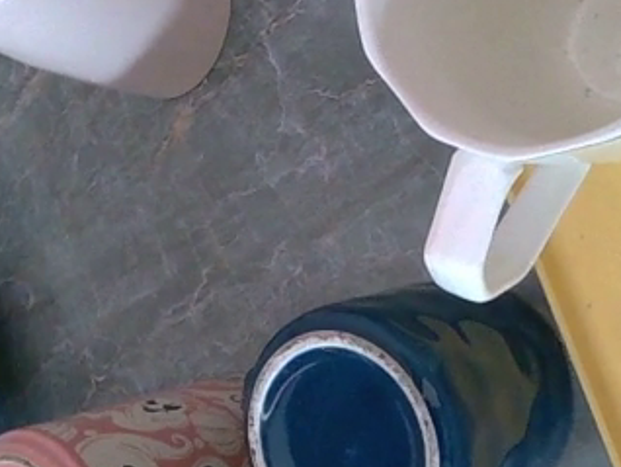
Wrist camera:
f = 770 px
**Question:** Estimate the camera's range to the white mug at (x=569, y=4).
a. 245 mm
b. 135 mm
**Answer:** a. 245 mm

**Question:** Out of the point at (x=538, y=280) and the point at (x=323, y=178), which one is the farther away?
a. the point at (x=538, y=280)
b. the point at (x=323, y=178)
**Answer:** b. the point at (x=323, y=178)

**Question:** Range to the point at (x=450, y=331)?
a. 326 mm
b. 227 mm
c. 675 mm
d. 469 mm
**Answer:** b. 227 mm

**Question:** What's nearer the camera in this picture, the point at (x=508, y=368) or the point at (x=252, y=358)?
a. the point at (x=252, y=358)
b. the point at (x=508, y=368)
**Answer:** b. the point at (x=508, y=368)

